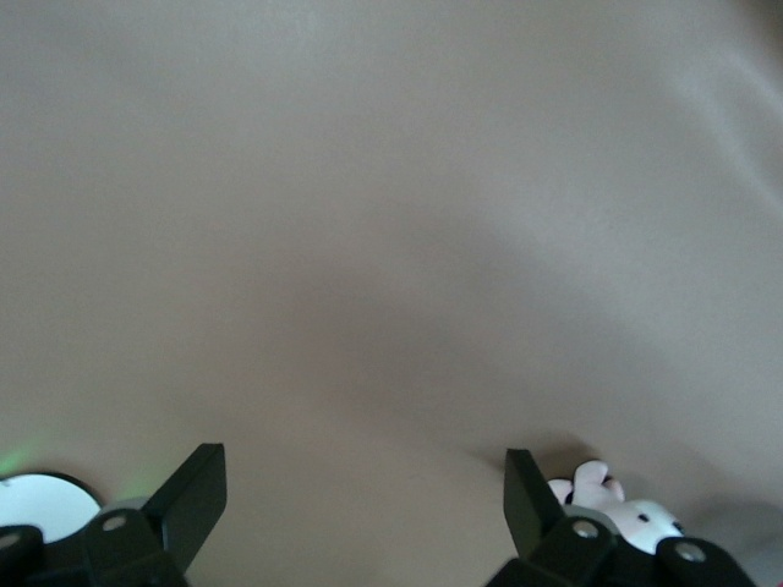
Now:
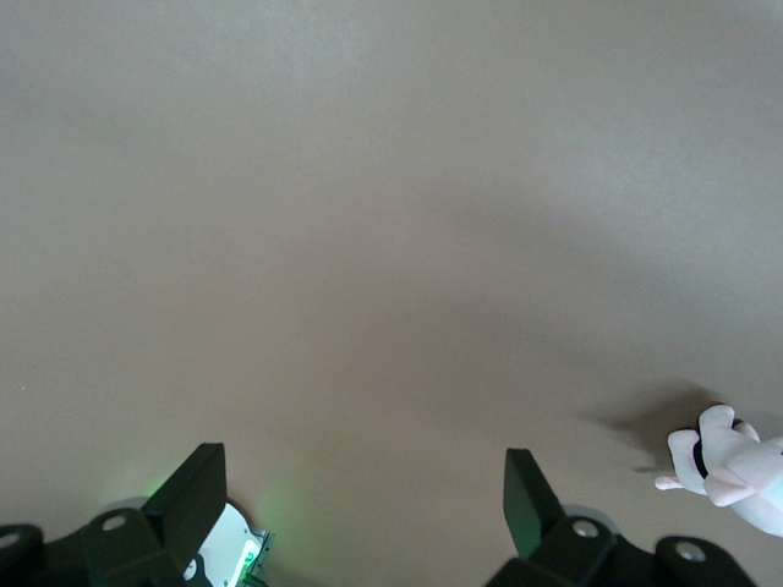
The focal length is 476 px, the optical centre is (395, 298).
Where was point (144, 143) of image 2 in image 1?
[58, 76]
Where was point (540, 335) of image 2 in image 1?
[445, 366]
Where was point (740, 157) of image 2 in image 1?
[657, 236]
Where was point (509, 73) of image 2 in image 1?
[464, 104]
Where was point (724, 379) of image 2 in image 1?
[605, 438]
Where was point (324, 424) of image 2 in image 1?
[209, 417]
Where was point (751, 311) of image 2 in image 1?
[640, 379]
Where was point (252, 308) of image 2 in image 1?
[152, 282]
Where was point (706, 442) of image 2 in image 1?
[577, 494]
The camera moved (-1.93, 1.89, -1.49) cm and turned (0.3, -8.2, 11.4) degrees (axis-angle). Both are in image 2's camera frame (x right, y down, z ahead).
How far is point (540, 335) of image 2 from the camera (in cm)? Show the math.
Same point in image 1: (445, 366)
Lens distortion: small
Corrected for the turn = (445, 366) rotated by (-0.3, 8.2, -11.4) degrees = (528, 352)
Disparity in y = 352 − 335 = 17 px
Pixels from centre = 352 − 298 = 54 px
Depth = (focal length × move down − pixels from centre × move ahead) ÷ disparity = (476 × 1.89 − 54 × (-1.49)) ÷ 17 = (899.64 − (-80.46)) ÷ 17 = 980.1 ÷ 17 = 57.7 cm
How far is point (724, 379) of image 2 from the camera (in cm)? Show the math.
Same point in image 1: (605, 438)
Lens distortion: small
Corrected for the turn = (605, 438) rotated by (-0.3, 8.2, -11.4) degrees = (719, 397)
Disparity in y = 397 − 379 = 18 px
Pixels from centre = 397 − 298 = 99 px
Depth = (focal length × move down − pixels from centre × move ahead) ÷ disparity = (476 × 1.89 − 99 × (-1.49)) ÷ 18 = (899.64 − (-147.51)) ÷ 18 = 1047.15 ÷ 18 = 58.2 cm
